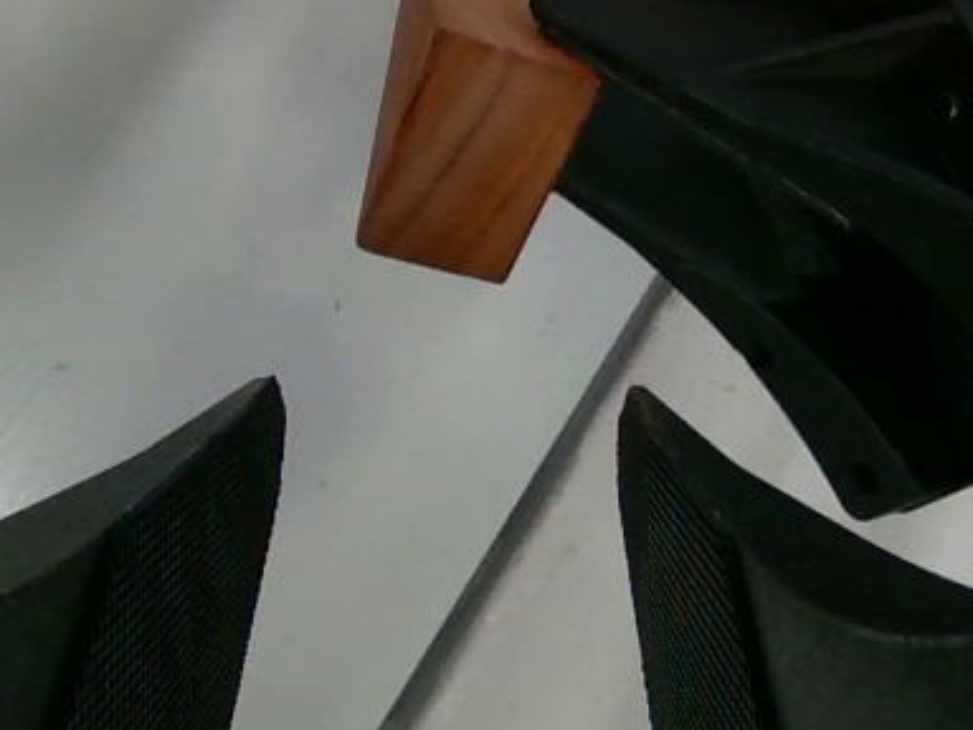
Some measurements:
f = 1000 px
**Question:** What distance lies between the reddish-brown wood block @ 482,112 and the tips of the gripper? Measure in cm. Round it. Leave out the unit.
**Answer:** 5

